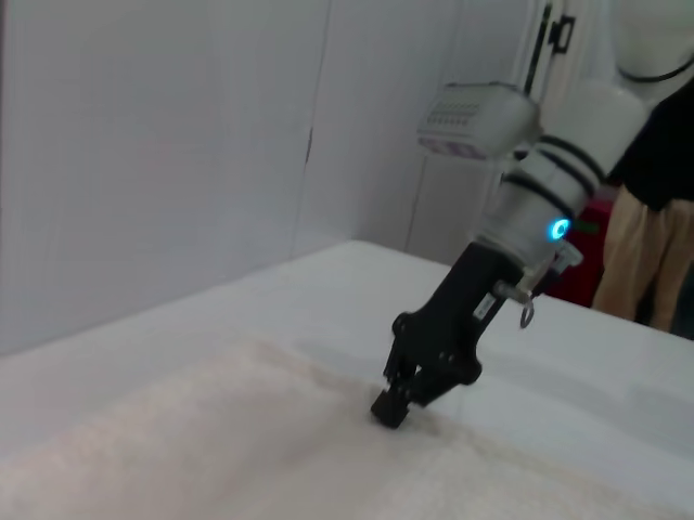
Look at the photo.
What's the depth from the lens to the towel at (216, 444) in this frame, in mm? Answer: Estimated at 422 mm.
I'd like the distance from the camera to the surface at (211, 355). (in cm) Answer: I'd say 53.4 cm.
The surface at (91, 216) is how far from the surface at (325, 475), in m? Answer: Roughly 0.277 m in a straight line.
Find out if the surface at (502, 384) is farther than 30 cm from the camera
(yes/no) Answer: Yes.
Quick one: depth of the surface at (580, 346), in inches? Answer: Close to 27.5 in.
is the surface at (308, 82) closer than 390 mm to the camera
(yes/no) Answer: No.
